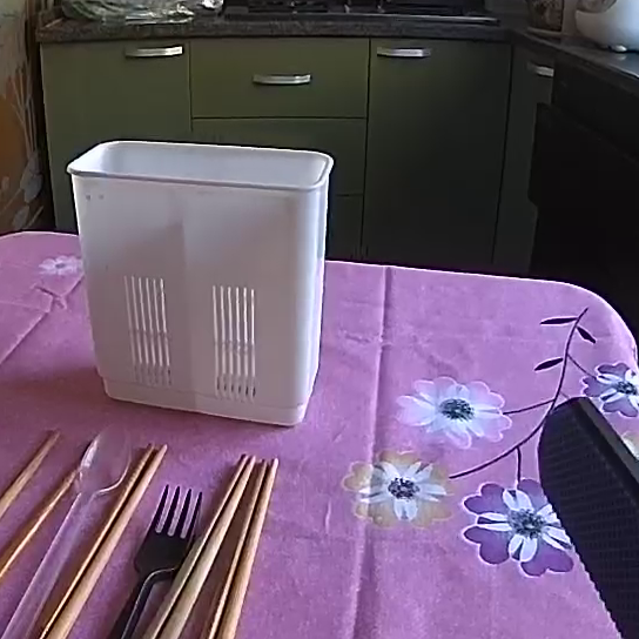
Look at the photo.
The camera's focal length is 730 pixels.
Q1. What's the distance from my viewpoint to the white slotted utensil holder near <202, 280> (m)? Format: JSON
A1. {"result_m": 0.404}

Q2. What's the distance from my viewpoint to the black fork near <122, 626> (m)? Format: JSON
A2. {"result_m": 0.287}

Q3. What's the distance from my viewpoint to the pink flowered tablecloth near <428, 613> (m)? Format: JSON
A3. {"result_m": 0.293}

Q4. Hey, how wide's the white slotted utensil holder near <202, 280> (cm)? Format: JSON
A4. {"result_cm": 14.0}

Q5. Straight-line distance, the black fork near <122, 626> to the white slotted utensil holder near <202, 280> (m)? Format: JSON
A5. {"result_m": 0.193}

